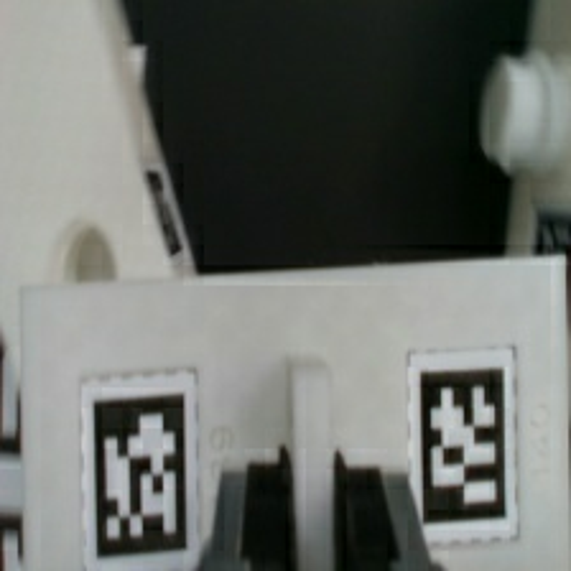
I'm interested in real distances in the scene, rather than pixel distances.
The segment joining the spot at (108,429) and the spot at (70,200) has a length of 54 mm.
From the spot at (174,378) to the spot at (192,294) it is 14 mm.
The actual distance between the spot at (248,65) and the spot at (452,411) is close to 108 mm.
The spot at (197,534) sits 111 mm from the camera.
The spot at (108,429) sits 109 mm from the camera.
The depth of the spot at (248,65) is 166 mm.
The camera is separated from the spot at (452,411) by 114 mm.
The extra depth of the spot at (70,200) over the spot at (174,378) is 28 mm.
